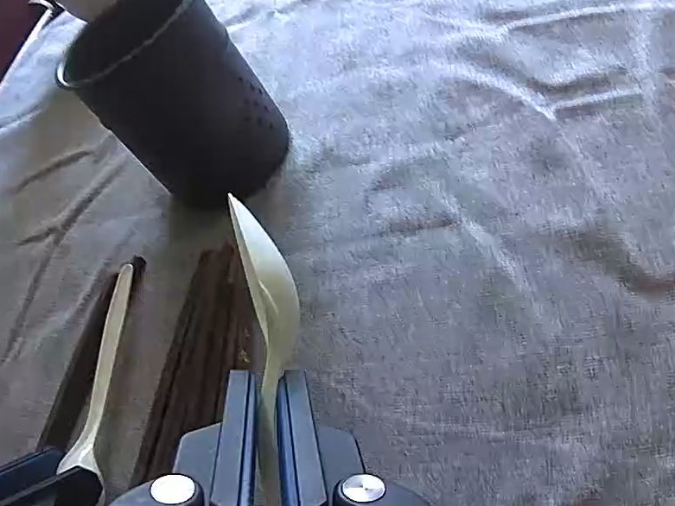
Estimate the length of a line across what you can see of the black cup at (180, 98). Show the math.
Actual size ≈ 7.0 cm
Edge pixels: (118, 137), (245, 59)
Size in pixels = √((245 − 118)² + (137 − 59)²) = 149 px
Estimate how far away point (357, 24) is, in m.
0.315
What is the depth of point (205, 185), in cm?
26.5
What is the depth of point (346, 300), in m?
0.215
